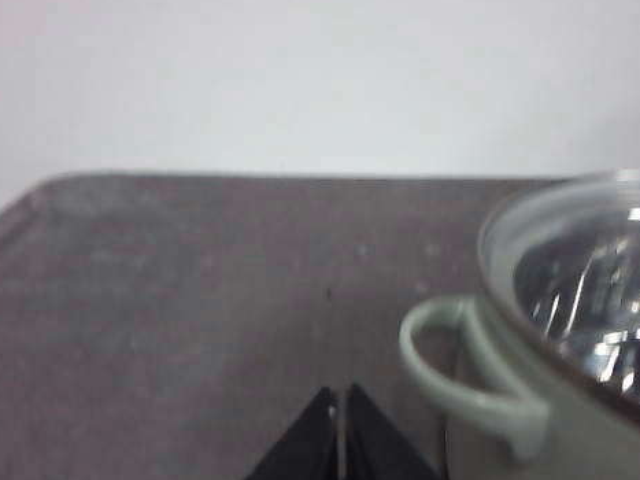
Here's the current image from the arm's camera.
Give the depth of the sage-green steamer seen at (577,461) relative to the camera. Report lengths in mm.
196 mm
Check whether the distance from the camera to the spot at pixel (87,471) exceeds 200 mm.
yes
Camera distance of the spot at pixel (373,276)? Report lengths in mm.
548 mm
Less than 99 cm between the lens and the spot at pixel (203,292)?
yes
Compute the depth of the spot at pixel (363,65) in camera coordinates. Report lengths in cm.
70.8 cm
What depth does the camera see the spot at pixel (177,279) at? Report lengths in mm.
547 mm
